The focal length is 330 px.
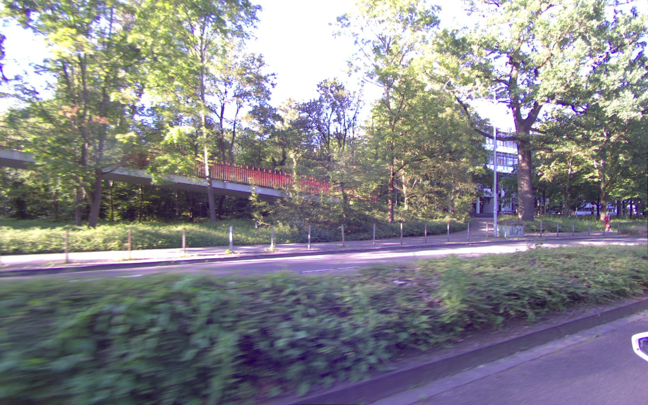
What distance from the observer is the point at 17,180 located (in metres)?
22.8

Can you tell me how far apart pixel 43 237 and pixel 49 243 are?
317 mm

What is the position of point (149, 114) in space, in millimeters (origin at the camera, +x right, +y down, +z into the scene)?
(-6255, -3061, 11701)

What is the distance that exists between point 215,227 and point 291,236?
15.0 ft

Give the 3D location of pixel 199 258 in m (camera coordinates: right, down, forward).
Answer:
(-4.02, 1.63, 10.55)

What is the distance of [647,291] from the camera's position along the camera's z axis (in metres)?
5.46

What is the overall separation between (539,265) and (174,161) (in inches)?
683

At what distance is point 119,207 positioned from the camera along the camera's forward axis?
26890mm

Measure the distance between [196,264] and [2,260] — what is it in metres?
5.55

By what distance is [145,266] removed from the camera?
930cm

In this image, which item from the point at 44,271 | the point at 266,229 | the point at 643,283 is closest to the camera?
the point at 643,283

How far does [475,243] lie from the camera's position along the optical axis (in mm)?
15432

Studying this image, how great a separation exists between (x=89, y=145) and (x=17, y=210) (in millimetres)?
14487

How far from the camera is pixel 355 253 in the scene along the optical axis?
468 inches

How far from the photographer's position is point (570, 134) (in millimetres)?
24540

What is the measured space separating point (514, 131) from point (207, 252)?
77.0 ft

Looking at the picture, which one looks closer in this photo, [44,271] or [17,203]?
[44,271]

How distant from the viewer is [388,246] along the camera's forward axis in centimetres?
1423

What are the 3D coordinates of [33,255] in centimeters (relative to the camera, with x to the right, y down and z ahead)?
(-917, 153, 1039)

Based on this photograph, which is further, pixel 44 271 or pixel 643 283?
pixel 44 271

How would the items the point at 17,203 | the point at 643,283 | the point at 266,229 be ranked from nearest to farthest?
the point at 643,283 → the point at 266,229 → the point at 17,203

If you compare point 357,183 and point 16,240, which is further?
point 357,183

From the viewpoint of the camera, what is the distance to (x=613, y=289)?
17.8ft
